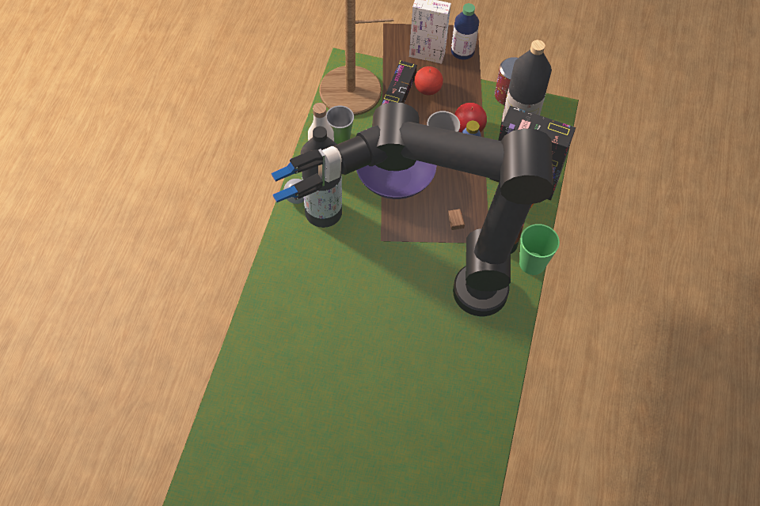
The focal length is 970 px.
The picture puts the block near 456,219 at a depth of 2.3m.
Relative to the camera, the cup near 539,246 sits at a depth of 2.2m.
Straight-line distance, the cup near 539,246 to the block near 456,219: 0.2m.
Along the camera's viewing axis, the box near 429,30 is 2.4m out.
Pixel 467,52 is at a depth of 2.5m.
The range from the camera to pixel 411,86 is 2.5m.
